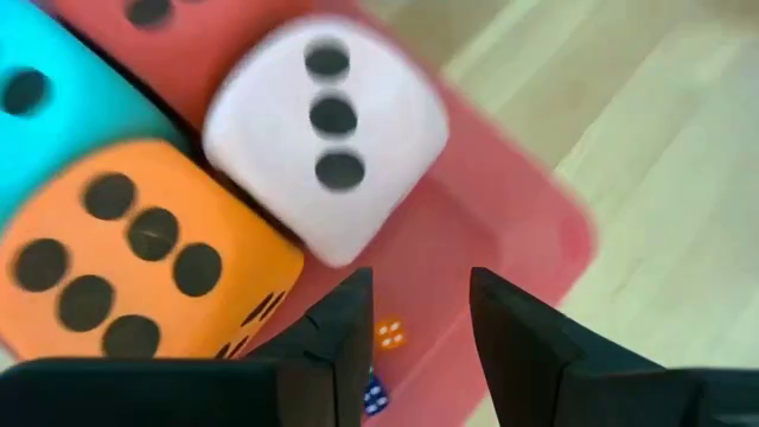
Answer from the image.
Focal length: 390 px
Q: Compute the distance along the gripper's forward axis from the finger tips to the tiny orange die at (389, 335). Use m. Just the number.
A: 0.071
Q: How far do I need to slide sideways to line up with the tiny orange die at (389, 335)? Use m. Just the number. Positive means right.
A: -0.007
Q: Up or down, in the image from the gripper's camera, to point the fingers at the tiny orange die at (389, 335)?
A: down
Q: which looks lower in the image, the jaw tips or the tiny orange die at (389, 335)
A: the tiny orange die at (389, 335)
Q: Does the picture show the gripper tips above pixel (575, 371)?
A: yes
